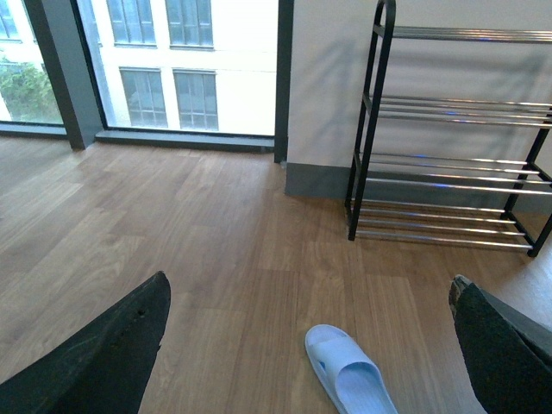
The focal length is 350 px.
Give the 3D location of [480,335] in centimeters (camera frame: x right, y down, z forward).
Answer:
(5.1, 3.1, 8.4)

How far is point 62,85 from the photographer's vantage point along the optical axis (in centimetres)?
135.7

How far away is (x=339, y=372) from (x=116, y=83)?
1.556 m

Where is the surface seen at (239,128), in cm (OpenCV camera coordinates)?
(-16.4, -37.7, 157.0)

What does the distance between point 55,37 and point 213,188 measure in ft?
2.749

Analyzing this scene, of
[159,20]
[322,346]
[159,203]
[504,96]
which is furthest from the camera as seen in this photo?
[159,20]

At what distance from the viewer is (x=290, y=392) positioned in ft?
1.879

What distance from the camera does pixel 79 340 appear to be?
69mm

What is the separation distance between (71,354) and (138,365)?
0.063 feet

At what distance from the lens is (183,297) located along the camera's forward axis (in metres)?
0.748

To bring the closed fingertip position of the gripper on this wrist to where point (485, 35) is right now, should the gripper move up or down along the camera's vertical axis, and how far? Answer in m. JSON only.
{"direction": "up", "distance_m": 0.382}

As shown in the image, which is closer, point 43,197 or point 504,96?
point 504,96

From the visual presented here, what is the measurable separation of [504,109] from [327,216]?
0.530m

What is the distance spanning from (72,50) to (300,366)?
1.463 m

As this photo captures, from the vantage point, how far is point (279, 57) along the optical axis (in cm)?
110.0

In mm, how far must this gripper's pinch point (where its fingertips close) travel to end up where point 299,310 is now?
647

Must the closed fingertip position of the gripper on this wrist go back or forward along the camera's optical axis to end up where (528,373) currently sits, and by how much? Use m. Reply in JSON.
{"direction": "back", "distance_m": 0.031}

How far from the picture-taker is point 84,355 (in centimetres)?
6.6

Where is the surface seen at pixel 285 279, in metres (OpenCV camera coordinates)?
(0.024, 0.157, 0.792)

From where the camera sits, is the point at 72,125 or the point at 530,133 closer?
the point at 530,133

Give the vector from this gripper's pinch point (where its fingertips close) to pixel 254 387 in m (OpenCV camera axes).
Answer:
(-0.044, 0.279, 0.483)

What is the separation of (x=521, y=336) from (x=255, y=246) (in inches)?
32.81

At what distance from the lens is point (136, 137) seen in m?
1.538

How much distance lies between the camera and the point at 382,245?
0.897 metres

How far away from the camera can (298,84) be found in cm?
92.4

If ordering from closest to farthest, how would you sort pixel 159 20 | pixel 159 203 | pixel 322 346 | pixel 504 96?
pixel 322 346 → pixel 504 96 → pixel 159 203 → pixel 159 20

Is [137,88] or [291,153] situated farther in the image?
[137,88]
